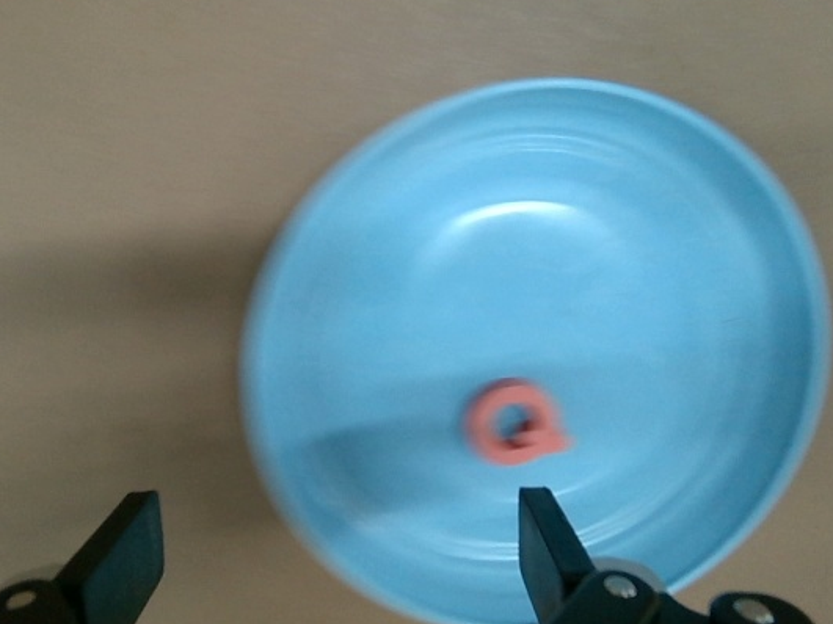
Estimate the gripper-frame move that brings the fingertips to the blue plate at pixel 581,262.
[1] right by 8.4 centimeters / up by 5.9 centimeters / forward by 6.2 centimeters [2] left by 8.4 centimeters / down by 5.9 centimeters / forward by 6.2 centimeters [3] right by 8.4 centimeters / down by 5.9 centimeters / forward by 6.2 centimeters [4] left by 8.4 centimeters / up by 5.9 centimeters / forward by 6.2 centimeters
[1] right by 8.4 centimeters / up by 5.9 centimeters / forward by 6.2 centimeters
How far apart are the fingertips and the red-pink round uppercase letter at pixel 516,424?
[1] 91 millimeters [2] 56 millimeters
[1] 91 millimeters
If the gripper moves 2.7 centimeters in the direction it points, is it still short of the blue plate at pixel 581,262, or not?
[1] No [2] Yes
[2] Yes
